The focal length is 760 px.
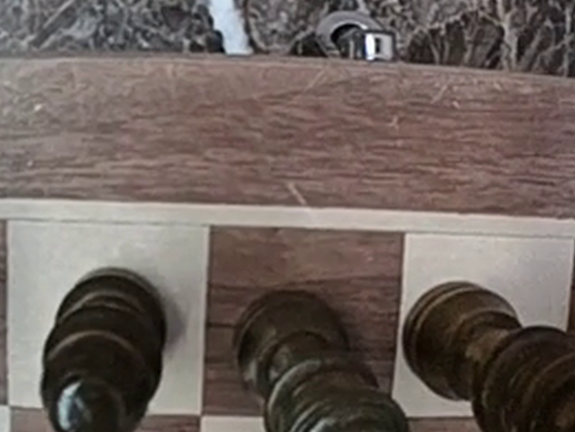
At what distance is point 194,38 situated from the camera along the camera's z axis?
14.1cm

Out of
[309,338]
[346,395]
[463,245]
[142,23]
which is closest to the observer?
[346,395]

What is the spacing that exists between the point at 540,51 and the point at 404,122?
2.10 inches

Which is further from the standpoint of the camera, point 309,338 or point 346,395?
point 309,338

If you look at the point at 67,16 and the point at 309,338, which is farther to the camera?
the point at 67,16

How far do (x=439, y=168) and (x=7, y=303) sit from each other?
0.070 m

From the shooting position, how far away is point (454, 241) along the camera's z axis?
0.389 feet

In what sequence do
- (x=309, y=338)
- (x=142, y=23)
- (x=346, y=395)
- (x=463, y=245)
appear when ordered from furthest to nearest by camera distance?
(x=142, y=23), (x=463, y=245), (x=309, y=338), (x=346, y=395)

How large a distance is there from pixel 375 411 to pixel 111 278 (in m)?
0.050

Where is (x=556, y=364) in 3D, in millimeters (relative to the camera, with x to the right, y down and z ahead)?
(29, 15, 76)

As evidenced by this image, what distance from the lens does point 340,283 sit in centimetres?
11.6

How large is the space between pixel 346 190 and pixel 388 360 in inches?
1.09

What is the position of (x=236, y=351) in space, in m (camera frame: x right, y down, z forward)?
(-0.007, 0.020, 0.108)

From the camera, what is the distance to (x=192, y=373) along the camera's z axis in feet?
0.374

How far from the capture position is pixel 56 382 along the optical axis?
72mm

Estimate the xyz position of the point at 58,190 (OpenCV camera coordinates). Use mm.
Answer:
(-34, -4, 109)

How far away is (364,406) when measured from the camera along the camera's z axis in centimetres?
7.2

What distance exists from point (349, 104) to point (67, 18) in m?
0.059

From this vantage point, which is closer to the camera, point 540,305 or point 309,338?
point 309,338

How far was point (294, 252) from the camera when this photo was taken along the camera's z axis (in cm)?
11.5

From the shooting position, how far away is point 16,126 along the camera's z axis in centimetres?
10.8

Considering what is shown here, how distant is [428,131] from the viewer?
0.117 metres
